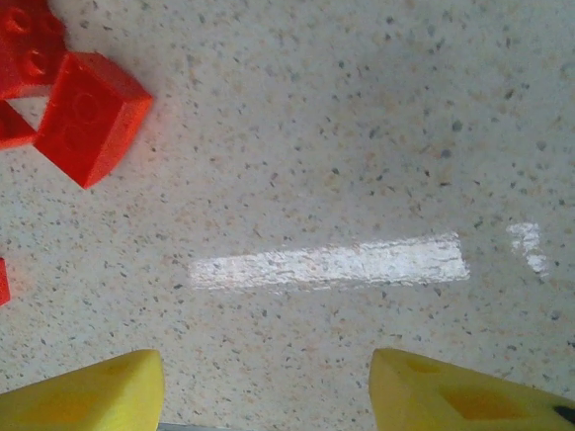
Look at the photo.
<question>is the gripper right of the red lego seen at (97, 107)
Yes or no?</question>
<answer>yes</answer>
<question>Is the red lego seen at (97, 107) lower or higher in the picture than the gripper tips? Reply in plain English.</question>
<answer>In the picture, the red lego seen at (97, 107) appears higher than the gripper tips.</answer>
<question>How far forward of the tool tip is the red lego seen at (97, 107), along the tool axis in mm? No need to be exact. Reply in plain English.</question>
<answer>The along-axis distance from the fingertips to the red lego seen at (97, 107) works out to 92 mm.</answer>
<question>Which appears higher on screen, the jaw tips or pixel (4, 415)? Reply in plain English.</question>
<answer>In the frame, the jaw tips appear higher than pixel (4, 415).</answer>
